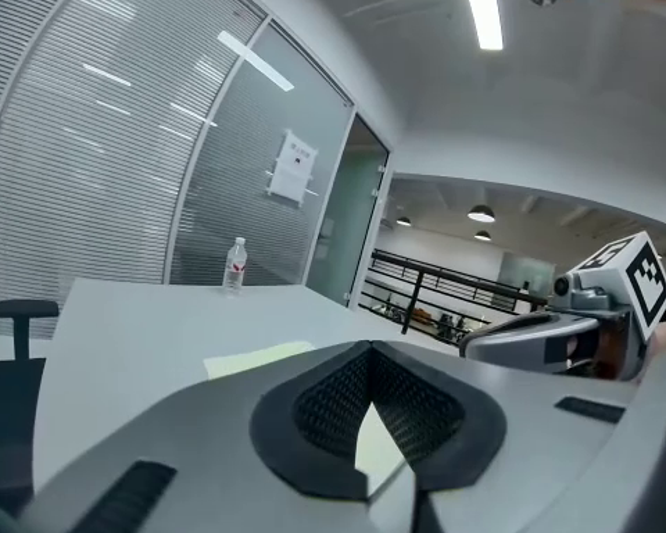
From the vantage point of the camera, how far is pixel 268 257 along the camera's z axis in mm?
1590

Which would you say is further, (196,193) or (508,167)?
(508,167)

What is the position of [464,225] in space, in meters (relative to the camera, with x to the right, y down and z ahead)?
(3.086, -0.930, 4.269)

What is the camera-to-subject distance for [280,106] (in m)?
1.216

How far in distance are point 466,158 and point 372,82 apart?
1.413 meters

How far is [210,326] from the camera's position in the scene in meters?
0.556

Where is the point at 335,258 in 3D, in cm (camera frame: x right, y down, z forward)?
(2.0, -8.2, 232.0)

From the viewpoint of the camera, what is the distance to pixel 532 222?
3596mm

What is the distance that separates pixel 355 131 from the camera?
1.894 meters

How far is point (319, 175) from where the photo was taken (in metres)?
1.685

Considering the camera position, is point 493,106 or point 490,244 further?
point 490,244

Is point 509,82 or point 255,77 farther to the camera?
point 509,82

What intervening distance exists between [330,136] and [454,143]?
1.610 meters

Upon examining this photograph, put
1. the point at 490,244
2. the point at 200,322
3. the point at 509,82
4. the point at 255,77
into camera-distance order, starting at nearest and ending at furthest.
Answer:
the point at 200,322, the point at 255,77, the point at 509,82, the point at 490,244

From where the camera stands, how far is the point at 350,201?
7.310 ft

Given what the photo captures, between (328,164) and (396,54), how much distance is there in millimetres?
1889

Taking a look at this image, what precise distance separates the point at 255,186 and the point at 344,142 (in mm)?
974

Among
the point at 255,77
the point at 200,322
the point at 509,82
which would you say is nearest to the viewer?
the point at 200,322

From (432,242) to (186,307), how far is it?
528.3cm

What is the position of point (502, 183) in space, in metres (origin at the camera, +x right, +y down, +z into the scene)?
(1.818, -0.870, 1.688)

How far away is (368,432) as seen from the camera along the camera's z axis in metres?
0.273

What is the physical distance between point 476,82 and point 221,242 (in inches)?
136.74

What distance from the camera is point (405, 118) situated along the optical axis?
2389 mm
